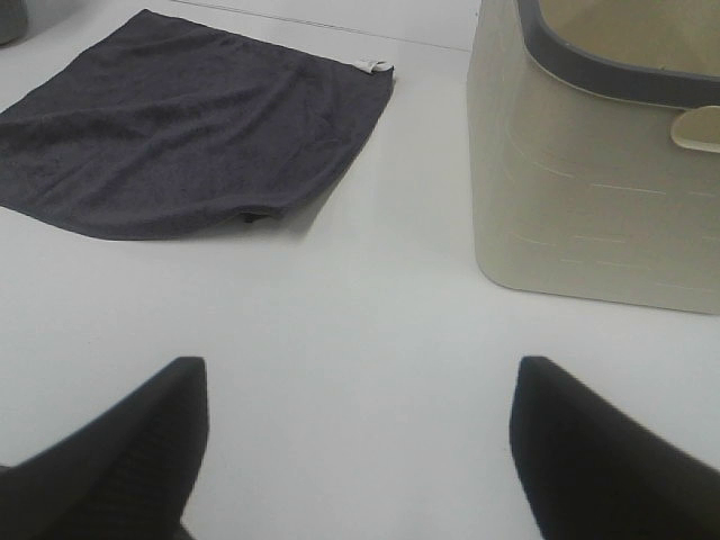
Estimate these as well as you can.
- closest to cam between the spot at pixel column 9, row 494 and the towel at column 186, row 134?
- The spot at pixel column 9, row 494
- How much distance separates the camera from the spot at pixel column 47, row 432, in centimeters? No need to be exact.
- Approximately 35 centimeters
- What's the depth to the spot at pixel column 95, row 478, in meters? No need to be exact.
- Approximately 0.07 meters
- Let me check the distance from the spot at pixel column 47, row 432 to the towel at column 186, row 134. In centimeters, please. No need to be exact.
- Approximately 30 centimeters
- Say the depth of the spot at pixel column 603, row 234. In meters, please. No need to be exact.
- Approximately 0.39 meters
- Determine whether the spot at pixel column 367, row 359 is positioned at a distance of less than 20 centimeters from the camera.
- No
